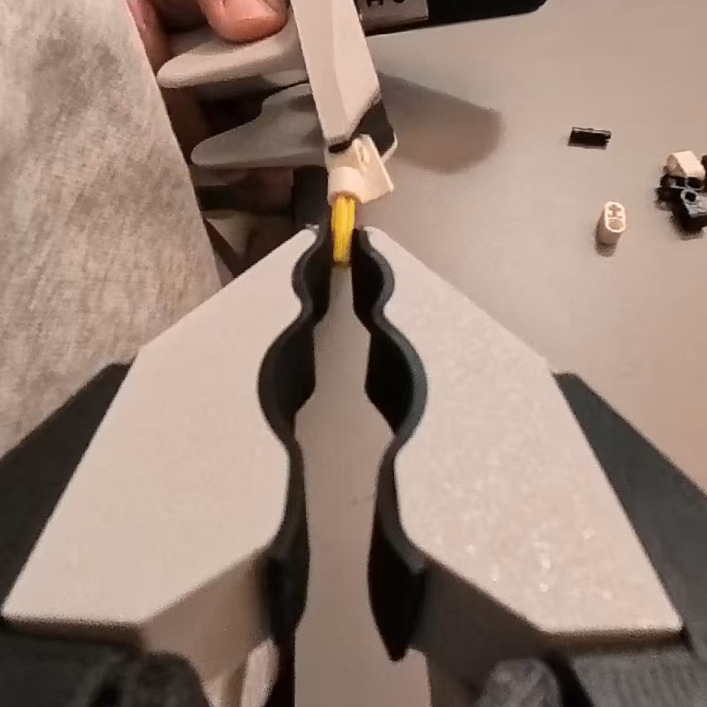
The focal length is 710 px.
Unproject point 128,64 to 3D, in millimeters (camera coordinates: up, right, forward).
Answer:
(75, -58, 174)

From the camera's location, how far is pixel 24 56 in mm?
141

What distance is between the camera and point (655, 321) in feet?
0.821

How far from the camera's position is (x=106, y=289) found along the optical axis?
166mm

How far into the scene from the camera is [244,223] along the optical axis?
26.1 centimetres

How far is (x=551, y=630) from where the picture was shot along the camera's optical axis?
66 millimetres

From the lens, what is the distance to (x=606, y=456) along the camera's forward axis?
8.3cm

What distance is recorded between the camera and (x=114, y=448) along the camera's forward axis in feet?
0.271

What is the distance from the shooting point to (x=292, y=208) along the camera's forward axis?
0.271 metres

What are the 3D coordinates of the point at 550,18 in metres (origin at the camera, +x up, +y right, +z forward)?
(0.170, 0.098, 0.342)

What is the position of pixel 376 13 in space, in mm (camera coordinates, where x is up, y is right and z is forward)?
(144, 9, 284)

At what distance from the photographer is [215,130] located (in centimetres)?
24.2
